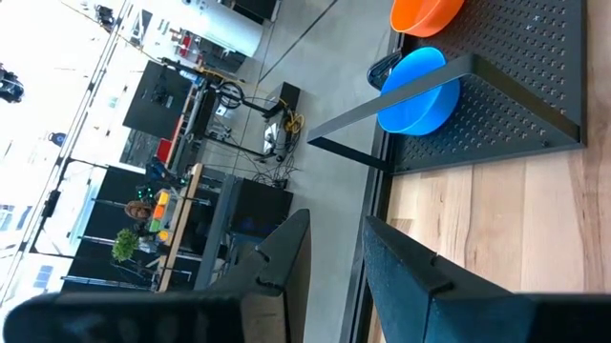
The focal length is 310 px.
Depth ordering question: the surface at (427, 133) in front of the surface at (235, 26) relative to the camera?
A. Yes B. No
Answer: A.
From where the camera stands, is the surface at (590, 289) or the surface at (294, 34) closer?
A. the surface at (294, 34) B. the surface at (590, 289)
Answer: B.
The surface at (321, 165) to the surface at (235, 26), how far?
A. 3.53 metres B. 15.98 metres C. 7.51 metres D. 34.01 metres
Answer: A.
